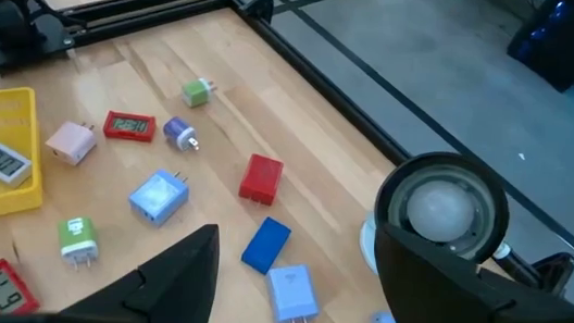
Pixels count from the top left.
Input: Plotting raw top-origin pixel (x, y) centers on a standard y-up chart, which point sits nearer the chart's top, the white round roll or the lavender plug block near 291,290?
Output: The lavender plug block
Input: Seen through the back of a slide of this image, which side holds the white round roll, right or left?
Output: Left
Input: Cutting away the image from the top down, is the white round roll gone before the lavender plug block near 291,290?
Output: Yes
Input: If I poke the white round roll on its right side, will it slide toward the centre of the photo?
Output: Yes
